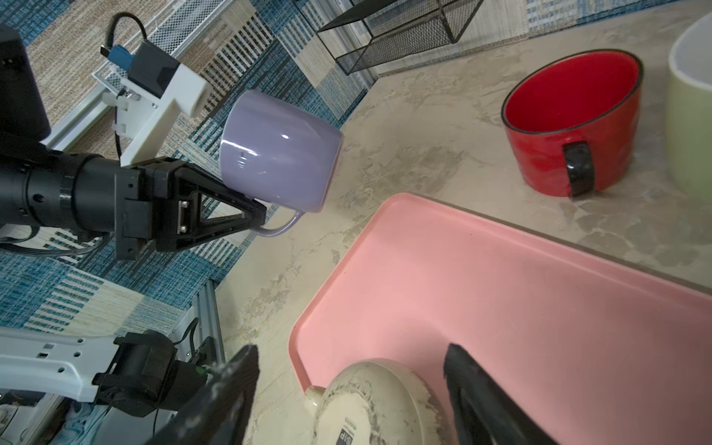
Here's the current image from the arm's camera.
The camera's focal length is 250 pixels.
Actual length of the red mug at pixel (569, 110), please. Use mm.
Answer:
114 mm.
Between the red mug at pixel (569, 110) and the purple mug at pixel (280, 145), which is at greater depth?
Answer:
The red mug.
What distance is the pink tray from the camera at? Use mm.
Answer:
179 mm.
